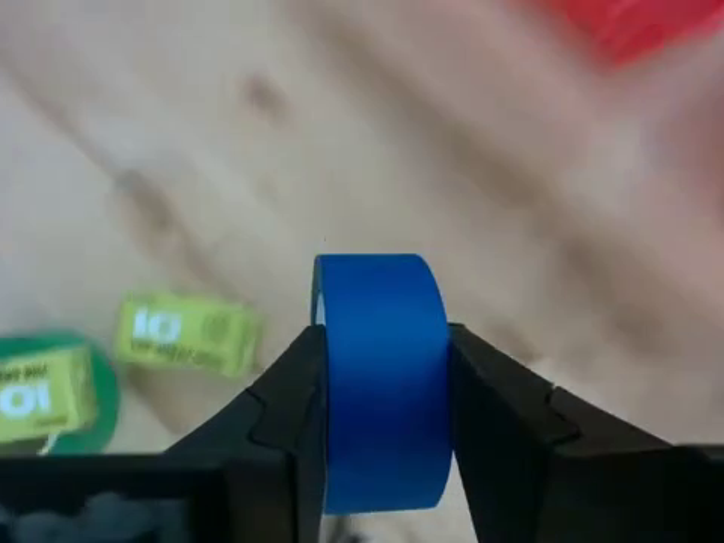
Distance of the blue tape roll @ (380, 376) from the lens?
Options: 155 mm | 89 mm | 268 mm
89 mm
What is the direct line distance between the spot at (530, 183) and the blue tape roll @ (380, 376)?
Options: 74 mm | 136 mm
136 mm
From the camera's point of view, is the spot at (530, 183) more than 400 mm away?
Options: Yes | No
No
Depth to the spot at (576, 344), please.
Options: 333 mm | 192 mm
192 mm
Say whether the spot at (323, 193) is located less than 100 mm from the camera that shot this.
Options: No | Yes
No
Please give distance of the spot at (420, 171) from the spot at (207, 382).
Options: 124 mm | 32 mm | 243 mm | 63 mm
124 mm
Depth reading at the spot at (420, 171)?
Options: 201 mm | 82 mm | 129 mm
201 mm
